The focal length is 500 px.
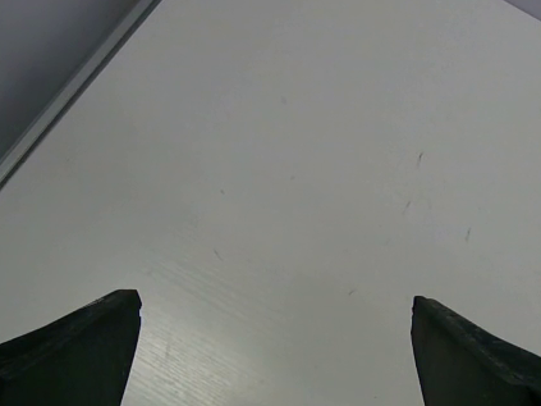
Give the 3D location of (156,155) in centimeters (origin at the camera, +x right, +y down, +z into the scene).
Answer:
(-9.8, -4.0, 44.4)

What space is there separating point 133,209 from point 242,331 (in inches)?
5.28

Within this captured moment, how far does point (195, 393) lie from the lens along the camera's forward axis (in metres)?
0.366

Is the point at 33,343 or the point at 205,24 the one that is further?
the point at 205,24

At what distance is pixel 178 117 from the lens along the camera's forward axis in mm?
463

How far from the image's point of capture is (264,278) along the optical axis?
41.3 cm

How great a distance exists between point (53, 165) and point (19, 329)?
0.445 ft

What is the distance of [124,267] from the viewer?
39.9 centimetres

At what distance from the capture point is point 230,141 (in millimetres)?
461

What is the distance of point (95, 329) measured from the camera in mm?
118

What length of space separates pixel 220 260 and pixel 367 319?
0.132m

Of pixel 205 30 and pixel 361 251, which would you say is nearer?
pixel 361 251

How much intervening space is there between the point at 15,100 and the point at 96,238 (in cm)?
15.3

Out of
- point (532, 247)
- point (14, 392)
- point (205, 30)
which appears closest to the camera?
point (14, 392)

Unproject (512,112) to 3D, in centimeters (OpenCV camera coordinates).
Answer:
(25.9, -9.7, 53.4)

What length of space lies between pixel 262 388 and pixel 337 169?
8.14 inches

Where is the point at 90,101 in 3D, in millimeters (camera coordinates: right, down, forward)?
(-158, -88, 456)

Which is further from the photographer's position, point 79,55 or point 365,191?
point 79,55

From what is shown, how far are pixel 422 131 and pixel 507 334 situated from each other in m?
0.211

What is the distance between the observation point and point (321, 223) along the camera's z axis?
0.442 metres

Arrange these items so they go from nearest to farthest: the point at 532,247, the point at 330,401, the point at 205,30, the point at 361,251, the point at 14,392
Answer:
the point at 14,392, the point at 330,401, the point at 361,251, the point at 532,247, the point at 205,30

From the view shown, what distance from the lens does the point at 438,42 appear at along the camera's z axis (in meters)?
0.556

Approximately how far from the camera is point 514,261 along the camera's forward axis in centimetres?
45.8
